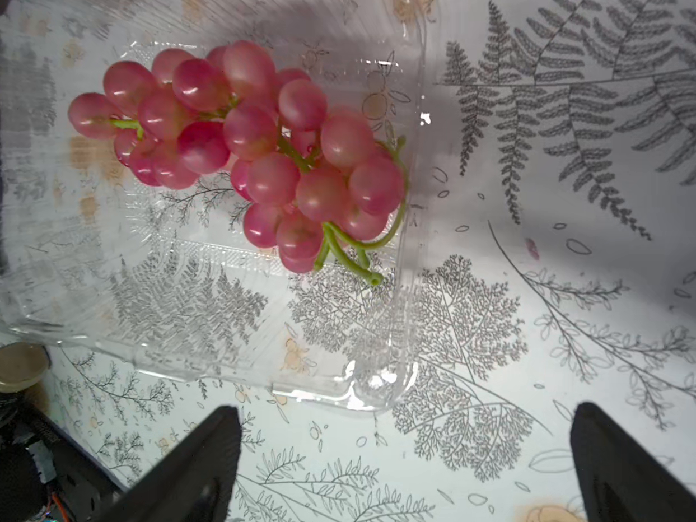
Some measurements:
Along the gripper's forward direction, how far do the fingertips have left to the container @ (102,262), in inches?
~6.8 inches
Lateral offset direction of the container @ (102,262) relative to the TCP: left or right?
Left
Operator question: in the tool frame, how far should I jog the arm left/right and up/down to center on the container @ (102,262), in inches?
8.9 inches left / 2.8 inches down
